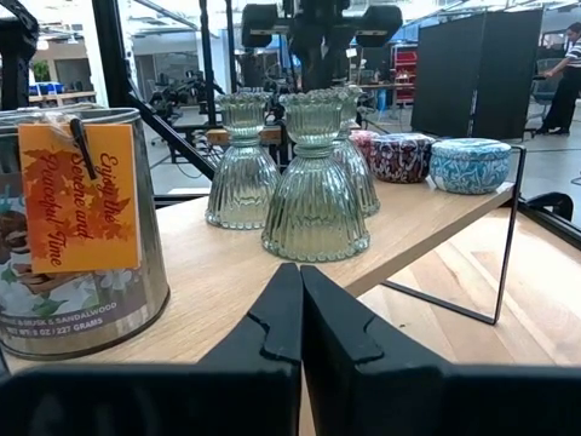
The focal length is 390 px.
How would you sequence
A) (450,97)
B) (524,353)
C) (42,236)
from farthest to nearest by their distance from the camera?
(450,97) > (524,353) > (42,236)

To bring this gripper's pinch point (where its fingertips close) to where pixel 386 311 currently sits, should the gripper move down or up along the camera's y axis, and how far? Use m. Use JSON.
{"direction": "down", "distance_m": 0.086}

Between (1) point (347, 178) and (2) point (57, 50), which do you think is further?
(2) point (57, 50)

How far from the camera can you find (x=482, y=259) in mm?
560

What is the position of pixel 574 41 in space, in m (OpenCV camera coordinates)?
(2.929, -1.820, 4.239)

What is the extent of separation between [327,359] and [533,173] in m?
4.758

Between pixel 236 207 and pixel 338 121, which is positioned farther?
pixel 236 207

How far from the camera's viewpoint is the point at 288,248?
0.786 ft

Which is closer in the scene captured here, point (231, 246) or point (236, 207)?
point (231, 246)

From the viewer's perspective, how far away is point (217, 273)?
0.219 metres

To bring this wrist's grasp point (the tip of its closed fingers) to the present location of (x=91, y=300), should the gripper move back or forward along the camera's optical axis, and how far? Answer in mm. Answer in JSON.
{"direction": "forward", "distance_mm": 36}

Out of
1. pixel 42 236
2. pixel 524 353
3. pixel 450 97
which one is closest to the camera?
pixel 42 236

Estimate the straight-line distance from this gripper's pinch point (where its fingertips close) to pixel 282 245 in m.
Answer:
0.134

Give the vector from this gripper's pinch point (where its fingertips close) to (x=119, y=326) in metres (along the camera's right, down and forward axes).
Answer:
(-0.073, 0.025, 0.046)

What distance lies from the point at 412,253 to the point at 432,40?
4.171 meters

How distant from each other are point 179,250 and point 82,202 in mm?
127

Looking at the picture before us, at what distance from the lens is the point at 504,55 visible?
3659 mm

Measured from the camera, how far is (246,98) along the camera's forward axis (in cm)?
30.6

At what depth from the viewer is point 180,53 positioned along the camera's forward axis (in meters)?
3.117

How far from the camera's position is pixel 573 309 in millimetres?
438

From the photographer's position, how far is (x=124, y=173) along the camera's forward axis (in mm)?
127

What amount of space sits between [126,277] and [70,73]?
13.081ft

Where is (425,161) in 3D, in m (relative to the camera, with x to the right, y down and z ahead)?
(0.128, -0.054, 0.385)

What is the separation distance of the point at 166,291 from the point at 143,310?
0.92 inches

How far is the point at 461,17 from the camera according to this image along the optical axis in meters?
3.605

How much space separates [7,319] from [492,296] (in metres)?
0.475

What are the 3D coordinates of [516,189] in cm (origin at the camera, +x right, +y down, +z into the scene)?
(20.3, -2.6, 36.8)
